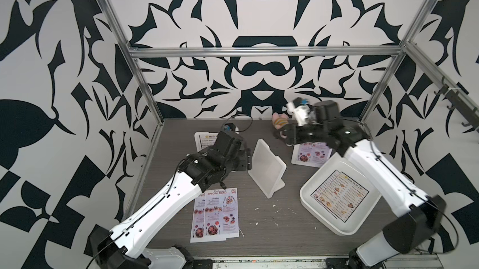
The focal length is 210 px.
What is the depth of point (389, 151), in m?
1.04
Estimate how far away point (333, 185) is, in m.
0.96
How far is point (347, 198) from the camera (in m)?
0.93
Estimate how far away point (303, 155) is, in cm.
100.4
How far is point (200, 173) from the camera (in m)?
0.48
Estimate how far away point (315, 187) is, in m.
0.96
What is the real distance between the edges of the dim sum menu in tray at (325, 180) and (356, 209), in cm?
16.8
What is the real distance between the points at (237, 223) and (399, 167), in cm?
75.5
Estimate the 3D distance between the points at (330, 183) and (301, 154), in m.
0.18
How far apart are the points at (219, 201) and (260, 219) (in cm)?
19.1
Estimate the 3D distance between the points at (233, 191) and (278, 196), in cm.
20.1
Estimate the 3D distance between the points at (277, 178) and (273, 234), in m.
0.22
